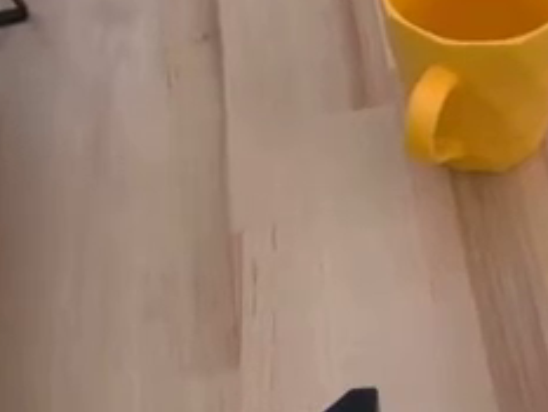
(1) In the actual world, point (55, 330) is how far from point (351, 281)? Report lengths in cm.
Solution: It's about 14.5 centimeters.
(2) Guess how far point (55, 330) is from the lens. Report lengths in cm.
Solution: 39.0 centimeters or so.
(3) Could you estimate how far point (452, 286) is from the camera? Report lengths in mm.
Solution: Roughly 353 millimeters from the viewpoint.
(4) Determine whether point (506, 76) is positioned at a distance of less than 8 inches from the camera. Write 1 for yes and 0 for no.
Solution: 0
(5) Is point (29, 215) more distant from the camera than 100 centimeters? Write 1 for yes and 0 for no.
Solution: 0
